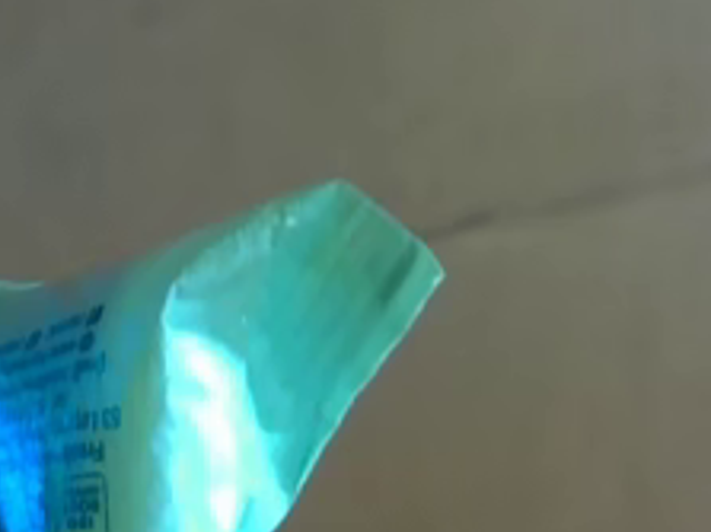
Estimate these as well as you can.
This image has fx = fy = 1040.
What's the depth to pixel (604, 208) (cm)?
Answer:
26.8cm
How far into the scene is pixel (425, 179), counting from the camera (cm)?
Answer:
25.7cm
What distance separates pixel (706, 453) from the camera (cm)?
Answer:
29.9cm
pixel (470, 358) vs pixel (55, 7), which is further away
Answer:
Pixel (470, 358)
Is the gap between the camera and pixel (521, 504) smaller than 60cm? (yes/no)
Answer:
Yes
Now find how far pixel (706, 453) is from pixel (470, 358). (in cm)
Answer:
7.1cm
Estimate the camera's range to pixel (696, 383). (in cm)
Answer:
29.1cm
